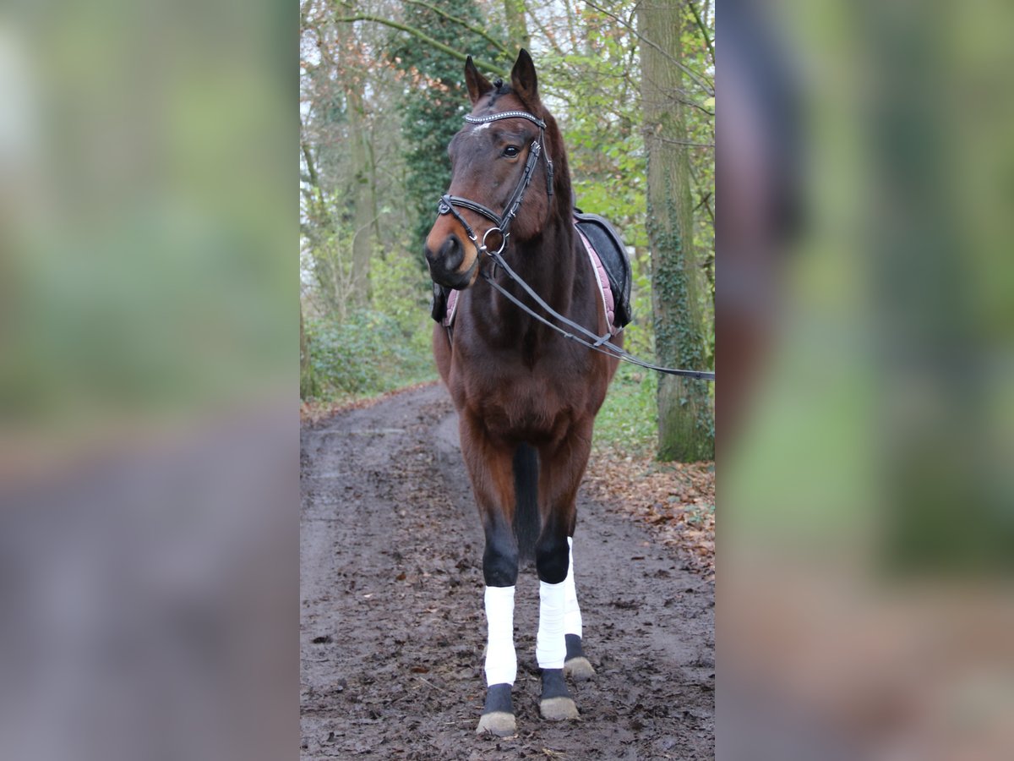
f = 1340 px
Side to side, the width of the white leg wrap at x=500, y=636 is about 0.08m.
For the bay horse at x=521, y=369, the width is 0.54m.
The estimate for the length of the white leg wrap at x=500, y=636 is 0.30m.
